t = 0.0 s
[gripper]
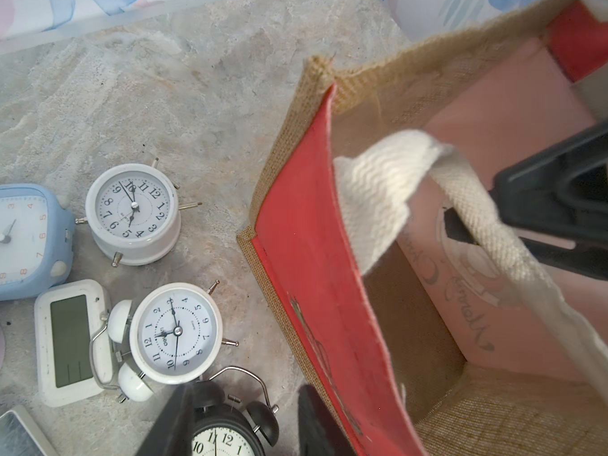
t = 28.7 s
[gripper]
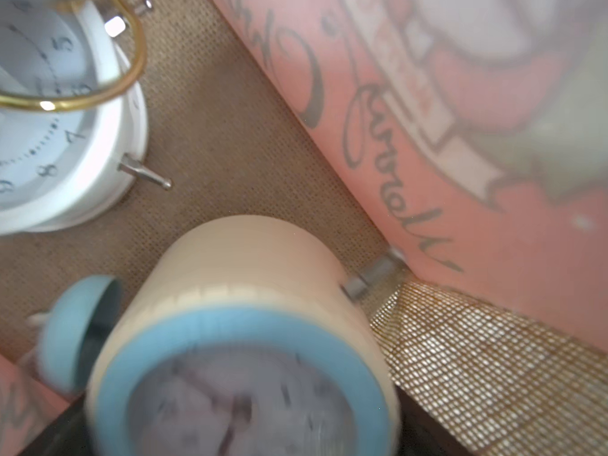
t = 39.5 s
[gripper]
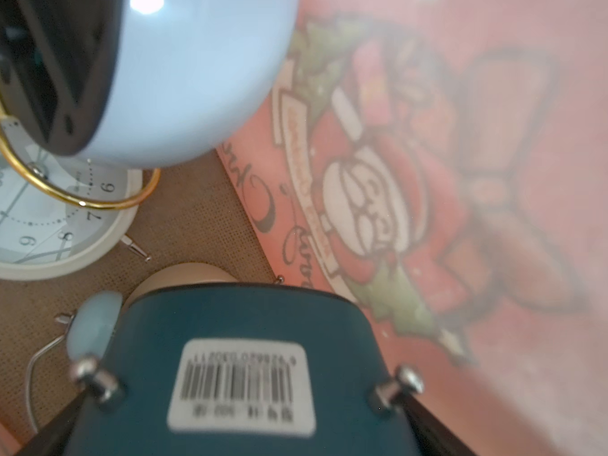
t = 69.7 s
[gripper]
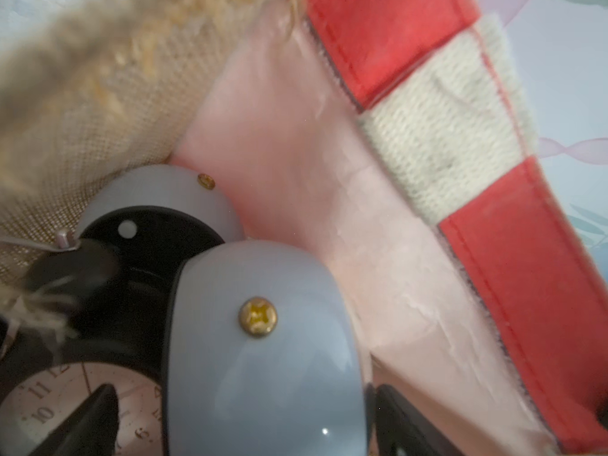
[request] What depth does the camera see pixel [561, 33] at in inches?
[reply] 12.6 inches or so.
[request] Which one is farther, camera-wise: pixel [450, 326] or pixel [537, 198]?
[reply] Pixel [450, 326], by depth.
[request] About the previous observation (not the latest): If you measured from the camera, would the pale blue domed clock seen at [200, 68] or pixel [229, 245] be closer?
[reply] The pale blue domed clock seen at [200, 68], it seems.
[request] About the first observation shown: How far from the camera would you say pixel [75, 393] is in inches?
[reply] Approximately 8.4 inches.
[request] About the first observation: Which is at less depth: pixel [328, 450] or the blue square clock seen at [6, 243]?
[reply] Pixel [328, 450], it seems.
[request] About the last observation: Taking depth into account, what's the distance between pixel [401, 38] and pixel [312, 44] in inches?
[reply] I'd say 0.9 inches.
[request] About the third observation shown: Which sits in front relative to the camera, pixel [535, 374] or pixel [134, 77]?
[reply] pixel [134, 77]
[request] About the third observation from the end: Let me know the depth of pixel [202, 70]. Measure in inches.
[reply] Estimated at 4.7 inches.
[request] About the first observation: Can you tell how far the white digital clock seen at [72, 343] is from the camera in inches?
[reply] 8.7 inches from the camera.
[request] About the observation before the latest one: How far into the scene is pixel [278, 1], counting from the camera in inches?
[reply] It's roughly 2.5 inches from the lens.
